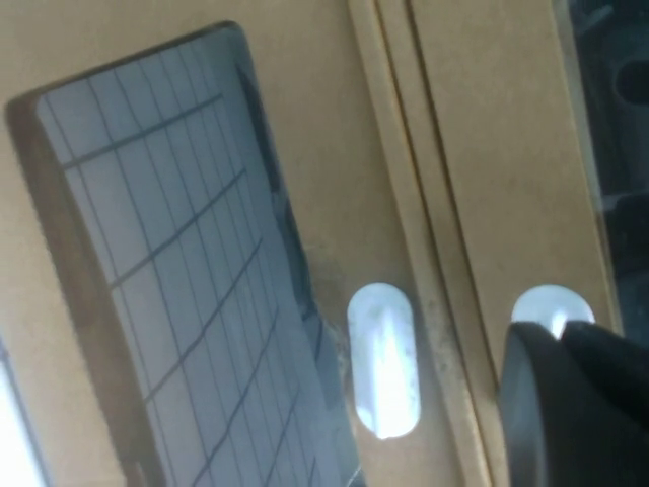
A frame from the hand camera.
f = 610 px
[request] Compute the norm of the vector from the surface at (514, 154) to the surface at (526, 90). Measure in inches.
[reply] It comes to 0.5 in.
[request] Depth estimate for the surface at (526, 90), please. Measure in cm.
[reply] The camera is 12.3 cm from the surface at (526, 90).
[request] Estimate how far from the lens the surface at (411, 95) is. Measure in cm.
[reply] I'd estimate 13.3 cm.
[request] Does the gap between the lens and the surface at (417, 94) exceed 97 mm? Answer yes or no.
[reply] yes
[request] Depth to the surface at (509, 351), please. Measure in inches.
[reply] The depth is 4.7 in.
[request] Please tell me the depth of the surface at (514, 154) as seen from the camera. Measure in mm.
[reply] The camera is 127 mm from the surface at (514, 154).
